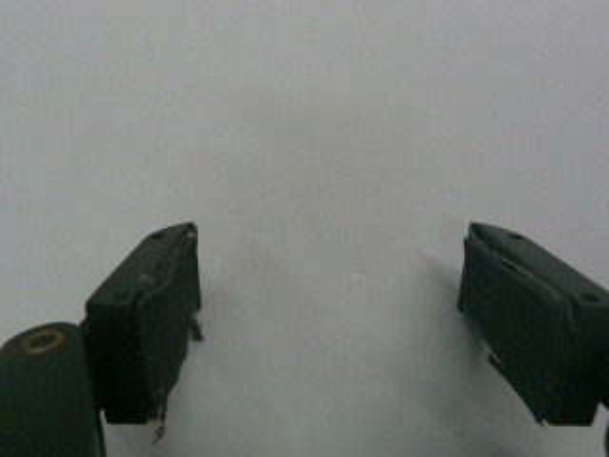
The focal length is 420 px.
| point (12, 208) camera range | 12.3 centimeters |
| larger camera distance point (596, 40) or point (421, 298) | Point (596, 40) |
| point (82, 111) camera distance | 14.2 centimeters |
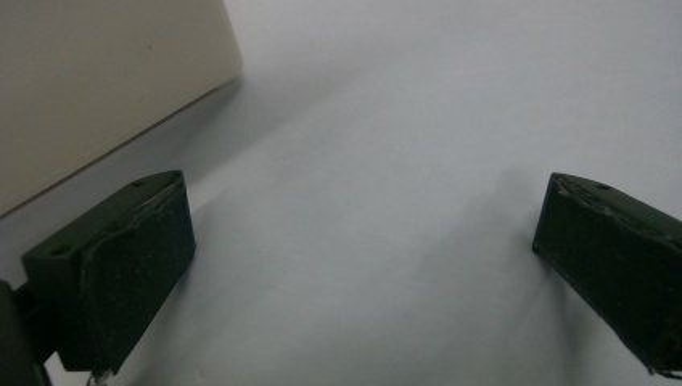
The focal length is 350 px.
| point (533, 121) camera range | 11.3 centimeters |
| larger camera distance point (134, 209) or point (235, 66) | Point (235, 66) |
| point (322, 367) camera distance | 8.3 centimeters |
